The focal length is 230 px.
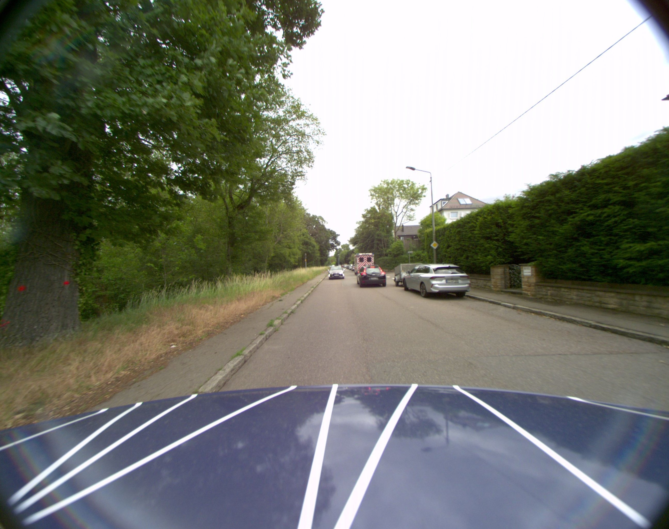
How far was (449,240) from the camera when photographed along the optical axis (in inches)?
566

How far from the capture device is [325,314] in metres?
8.12

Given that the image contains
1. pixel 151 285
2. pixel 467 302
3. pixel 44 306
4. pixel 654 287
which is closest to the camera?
pixel 44 306

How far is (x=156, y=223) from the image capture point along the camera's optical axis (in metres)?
5.58

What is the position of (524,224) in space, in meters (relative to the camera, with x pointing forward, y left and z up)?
(8.72, -6.99, 1.58)

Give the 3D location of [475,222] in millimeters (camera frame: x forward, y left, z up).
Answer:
(11442, -6821, 2193)

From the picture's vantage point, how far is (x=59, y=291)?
4622 millimetres

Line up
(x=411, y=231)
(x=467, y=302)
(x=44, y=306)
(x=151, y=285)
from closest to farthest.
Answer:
1. (x=44, y=306)
2. (x=467, y=302)
3. (x=151, y=285)
4. (x=411, y=231)

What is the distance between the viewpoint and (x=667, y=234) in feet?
16.2

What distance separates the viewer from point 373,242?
43.5 meters

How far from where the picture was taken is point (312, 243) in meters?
48.7

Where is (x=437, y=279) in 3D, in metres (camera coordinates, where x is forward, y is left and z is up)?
(9.49, -4.09, -0.48)

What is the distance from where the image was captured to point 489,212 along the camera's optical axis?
10446 mm

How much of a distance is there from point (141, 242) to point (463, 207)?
41104mm

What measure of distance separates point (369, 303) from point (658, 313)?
7442 millimetres

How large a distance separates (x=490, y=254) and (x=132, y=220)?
42.1 ft

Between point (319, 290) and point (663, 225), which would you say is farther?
point (319, 290)

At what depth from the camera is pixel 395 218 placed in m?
42.4

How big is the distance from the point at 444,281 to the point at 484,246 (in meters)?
3.23

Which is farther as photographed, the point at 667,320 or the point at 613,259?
the point at 613,259

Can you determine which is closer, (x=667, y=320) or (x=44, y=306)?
(x=44, y=306)

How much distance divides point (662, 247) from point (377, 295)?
895cm

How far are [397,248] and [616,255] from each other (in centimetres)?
3017
